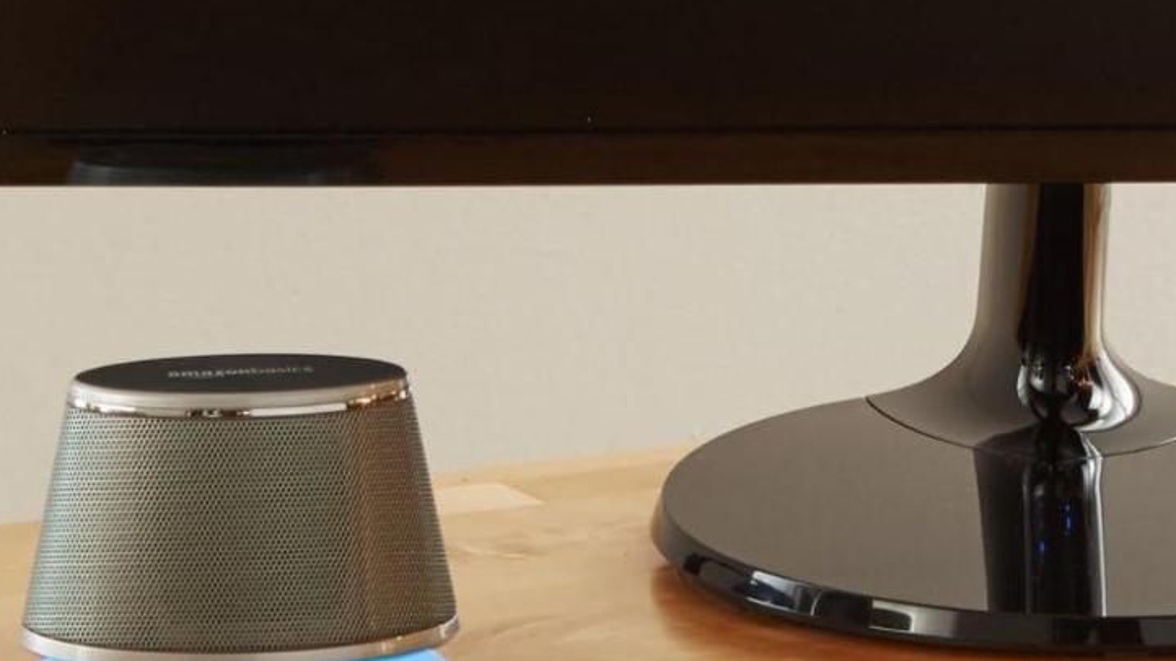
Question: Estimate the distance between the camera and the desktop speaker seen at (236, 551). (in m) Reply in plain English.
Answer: Roughly 1.29 m.

